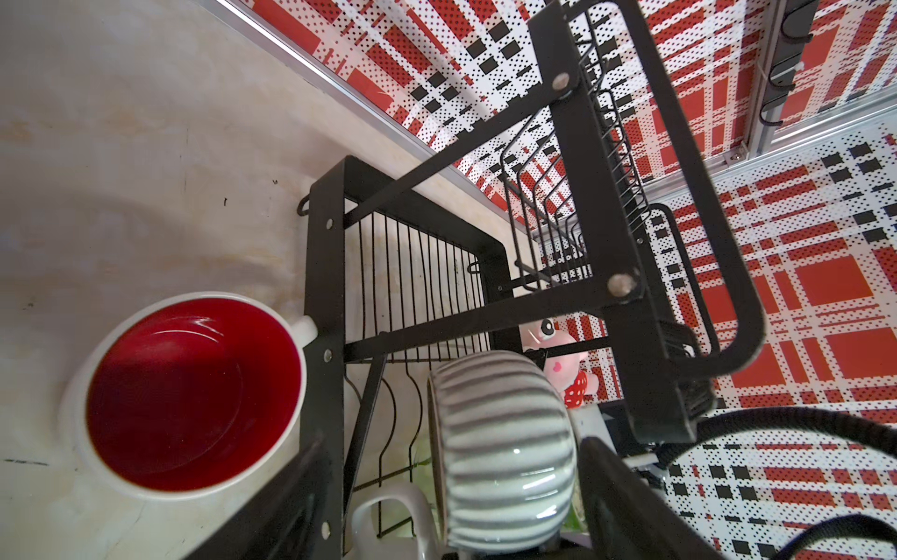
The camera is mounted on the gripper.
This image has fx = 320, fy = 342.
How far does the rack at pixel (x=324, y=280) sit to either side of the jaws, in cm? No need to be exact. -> left: 9 cm
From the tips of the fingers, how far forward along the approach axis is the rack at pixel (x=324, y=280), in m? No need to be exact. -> 0.14 m
